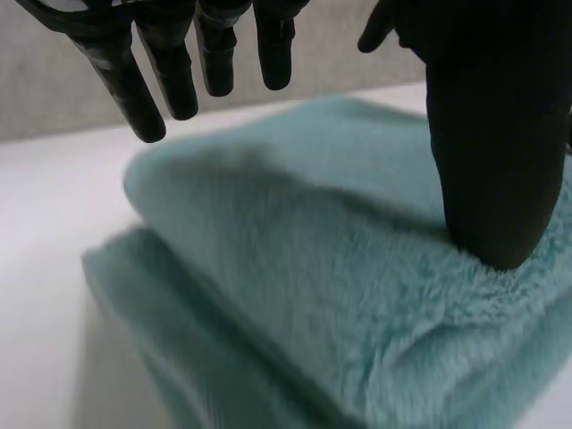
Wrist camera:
Prompt: distance from camera to the spot at 218,121 in centimeters?
Response: 58.5 cm

Prompt: Guess how far the spot at 250,114 is from the lens. (in centimeters)
Response: 62.5 cm

Prompt: How long would a straight line from the spot at 329,44 to the spot at 101,138 be in centimeters?
Response: 46.7 cm

Prompt: Which one is closer up, the spot at 257,81 or the spot at 101,138?
Response: the spot at 101,138

Prompt: Find which of the spot at 33,148 and the spot at 352,68 lies farther from the camera.
Response: the spot at 352,68

